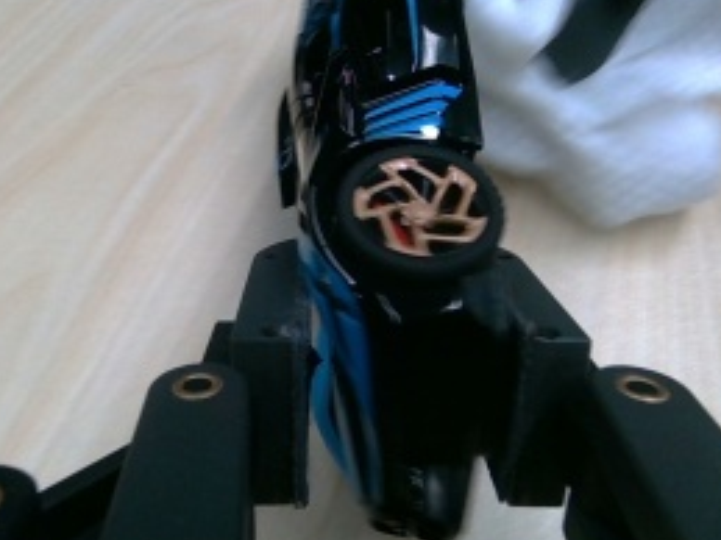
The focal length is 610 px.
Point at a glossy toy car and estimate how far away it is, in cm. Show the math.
Location: (382, 185)
Endpoints: (303, 242), (501, 212)
Span in the image = √((501 − 303)² + (242 − 212)²) = 200 px
Real span ≈ 2.6 cm
Distance = focal length × real span / span in the image = 610 × 2.6 / 200 = 7.9 cm
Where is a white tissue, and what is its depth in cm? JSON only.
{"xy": [622, 135], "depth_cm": 13.6}
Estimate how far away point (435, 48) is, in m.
0.090
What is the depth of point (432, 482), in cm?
7.5
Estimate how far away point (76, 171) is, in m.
0.174
